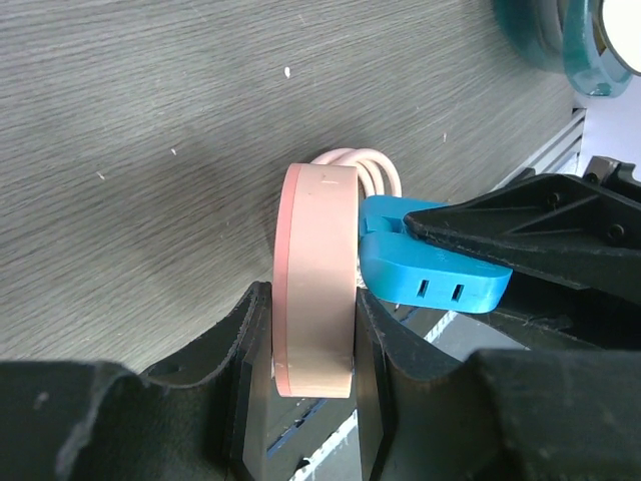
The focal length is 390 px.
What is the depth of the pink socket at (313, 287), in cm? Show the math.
Real size: about 8.2 cm
Opposite edges: (310, 396), (318, 165)
Apparent size = sqrt((318 - 310)^2 + (396 - 165)^2) = 231 px
Distance = focal length * real size / apparent size = 390 * 8.2 / 231 = 13.8 cm
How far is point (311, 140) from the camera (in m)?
0.247
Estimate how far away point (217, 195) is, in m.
0.212
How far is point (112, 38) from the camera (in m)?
0.159
